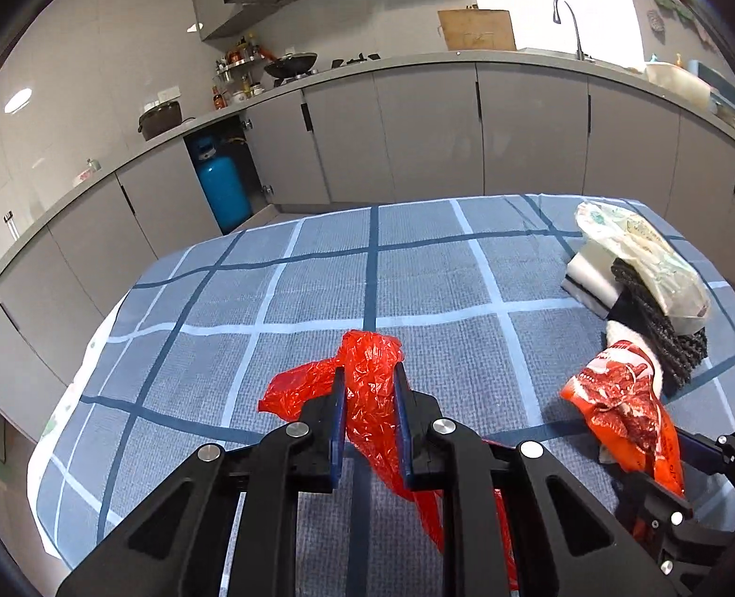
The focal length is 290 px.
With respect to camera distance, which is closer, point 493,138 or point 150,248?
point 493,138

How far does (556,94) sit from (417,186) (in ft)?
2.452

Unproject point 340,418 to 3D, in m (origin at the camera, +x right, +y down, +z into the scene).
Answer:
(-0.009, 0.039, 0.089)

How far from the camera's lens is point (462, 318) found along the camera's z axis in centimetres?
21.5

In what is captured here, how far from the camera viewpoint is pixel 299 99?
3.746 ft

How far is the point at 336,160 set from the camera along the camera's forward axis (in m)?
1.318

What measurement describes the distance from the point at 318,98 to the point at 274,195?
0.723m

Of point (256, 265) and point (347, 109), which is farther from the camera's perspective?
point (347, 109)

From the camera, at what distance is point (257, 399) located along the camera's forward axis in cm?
19.3

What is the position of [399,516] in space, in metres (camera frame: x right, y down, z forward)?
(0.017, 0.115, 0.121)

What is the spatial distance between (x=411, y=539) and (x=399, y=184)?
1.328 metres

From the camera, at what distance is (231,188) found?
4.931 feet

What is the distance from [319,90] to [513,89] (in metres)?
0.839

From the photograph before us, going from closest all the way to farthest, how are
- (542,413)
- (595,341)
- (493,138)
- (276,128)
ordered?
(542,413) → (595,341) → (493,138) → (276,128)

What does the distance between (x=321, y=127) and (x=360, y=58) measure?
43.4 centimetres

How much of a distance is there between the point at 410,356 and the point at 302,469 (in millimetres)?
145

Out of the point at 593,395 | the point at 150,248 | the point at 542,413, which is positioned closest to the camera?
the point at 593,395

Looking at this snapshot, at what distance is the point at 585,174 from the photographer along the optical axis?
80.0cm

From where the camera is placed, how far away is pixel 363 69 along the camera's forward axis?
927mm

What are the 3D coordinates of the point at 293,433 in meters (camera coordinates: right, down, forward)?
(-0.021, 0.038, 0.074)

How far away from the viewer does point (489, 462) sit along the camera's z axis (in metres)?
0.061

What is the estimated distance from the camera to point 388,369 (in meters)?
0.113

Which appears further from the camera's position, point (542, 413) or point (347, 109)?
point (347, 109)
